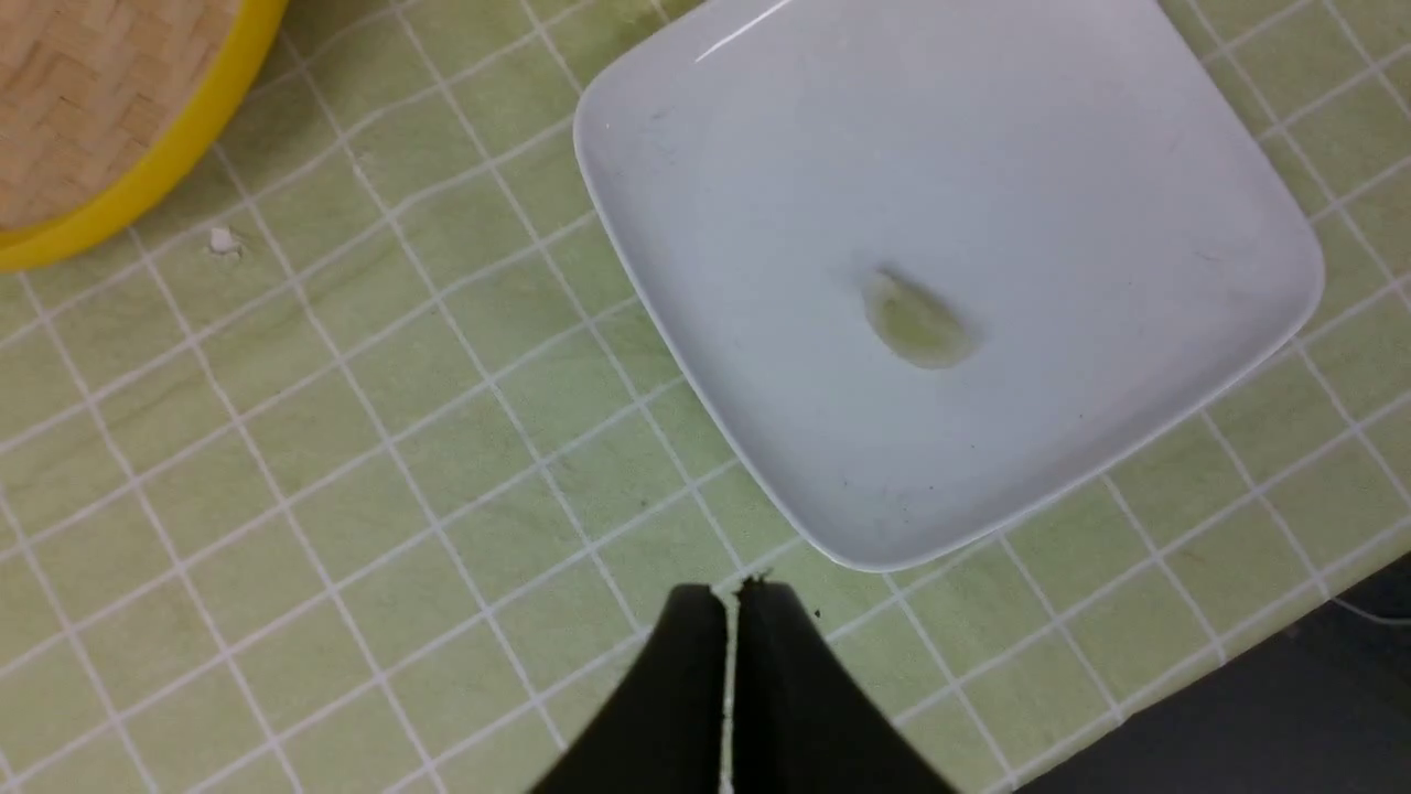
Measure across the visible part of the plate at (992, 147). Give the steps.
Physical size ~ 23.9 cm
Opposite edges: (686, 374), (1191, 54)
Size in the image = sqrt((1191 - 686)**2 + (374 - 54)**2) = 598 px
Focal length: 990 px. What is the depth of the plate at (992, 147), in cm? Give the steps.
Distance from the camera = focal length * physical size / size in the image = 990 * 23.9 / 598 = 39.6 cm
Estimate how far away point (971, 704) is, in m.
0.39
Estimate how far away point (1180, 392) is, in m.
0.39
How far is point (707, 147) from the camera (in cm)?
41.1
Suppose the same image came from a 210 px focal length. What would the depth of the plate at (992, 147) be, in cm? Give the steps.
Distance from the camera = focal length * physical size / size in the image = 210 * 23.9 / 598 = 8.4 cm
